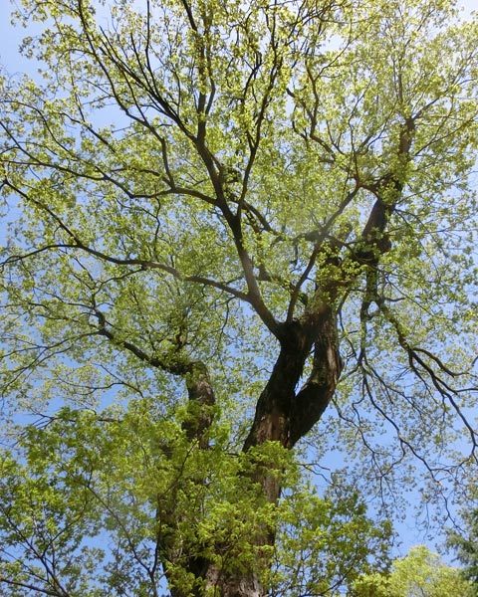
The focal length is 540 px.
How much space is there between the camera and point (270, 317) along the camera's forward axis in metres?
7.81

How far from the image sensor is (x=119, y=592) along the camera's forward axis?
4.14 meters

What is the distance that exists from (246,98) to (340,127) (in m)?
1.84

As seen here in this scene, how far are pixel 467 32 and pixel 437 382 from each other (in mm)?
5896

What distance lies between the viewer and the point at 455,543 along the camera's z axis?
1265cm

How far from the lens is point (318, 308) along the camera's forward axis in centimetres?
820

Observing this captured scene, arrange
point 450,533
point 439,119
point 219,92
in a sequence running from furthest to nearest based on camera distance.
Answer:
1. point 450,533
2. point 439,119
3. point 219,92

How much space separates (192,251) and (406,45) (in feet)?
15.4

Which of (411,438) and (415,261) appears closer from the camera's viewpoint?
(415,261)

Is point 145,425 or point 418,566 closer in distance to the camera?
point 145,425

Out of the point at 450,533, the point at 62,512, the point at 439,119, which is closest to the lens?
the point at 62,512

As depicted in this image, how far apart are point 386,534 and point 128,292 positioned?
231 inches

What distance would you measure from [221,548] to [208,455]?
736mm

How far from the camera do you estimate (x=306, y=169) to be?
7.70 metres

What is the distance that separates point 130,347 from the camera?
874 centimetres

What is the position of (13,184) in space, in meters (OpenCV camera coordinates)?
(-3.36, -1.70, 8.00)

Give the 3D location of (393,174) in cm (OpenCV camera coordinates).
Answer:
(217, -173, 751)

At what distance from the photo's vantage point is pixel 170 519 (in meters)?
4.42

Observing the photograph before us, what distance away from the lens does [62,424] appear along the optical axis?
4.70 m

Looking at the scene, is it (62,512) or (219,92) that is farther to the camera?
(219,92)

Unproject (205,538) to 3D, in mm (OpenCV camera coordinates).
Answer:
(-259, 1869, 4172)

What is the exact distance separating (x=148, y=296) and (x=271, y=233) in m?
2.78

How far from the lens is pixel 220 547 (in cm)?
432
